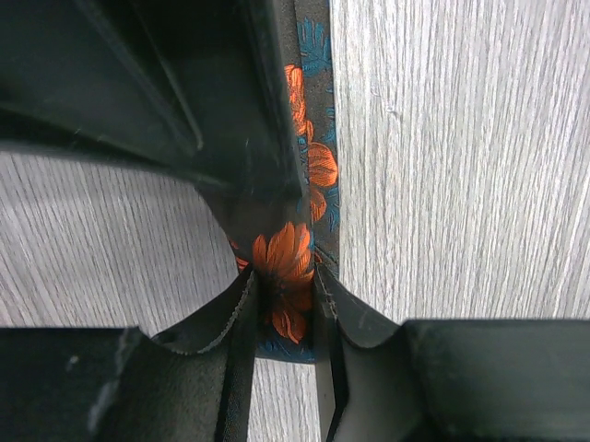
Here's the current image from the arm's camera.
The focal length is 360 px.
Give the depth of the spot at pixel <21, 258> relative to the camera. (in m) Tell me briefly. 0.143 meters.
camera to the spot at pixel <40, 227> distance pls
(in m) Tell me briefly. Maybe 0.140 meters.
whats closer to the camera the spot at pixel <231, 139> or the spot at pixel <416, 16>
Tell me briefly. Looks like the spot at pixel <231, 139>.
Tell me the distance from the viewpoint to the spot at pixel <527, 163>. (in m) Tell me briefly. The camera is 0.150 meters from the spot at pixel <527, 163>.
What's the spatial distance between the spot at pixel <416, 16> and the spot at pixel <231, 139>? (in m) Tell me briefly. That's roughly 0.087 meters.
